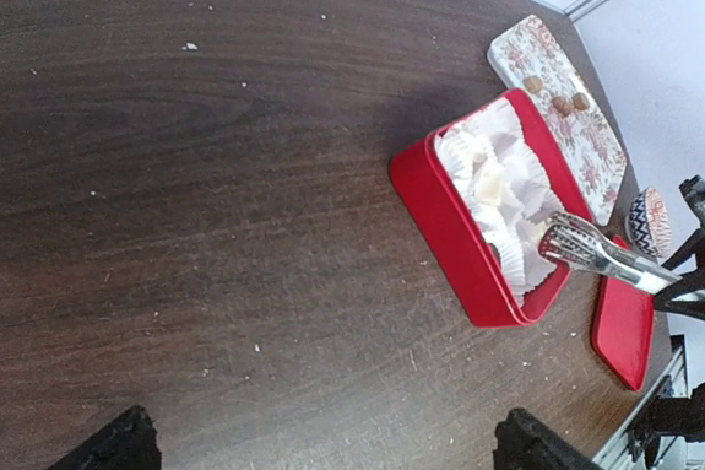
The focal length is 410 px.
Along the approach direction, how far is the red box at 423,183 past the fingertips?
24.2 cm.

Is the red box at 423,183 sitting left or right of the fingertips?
Right.

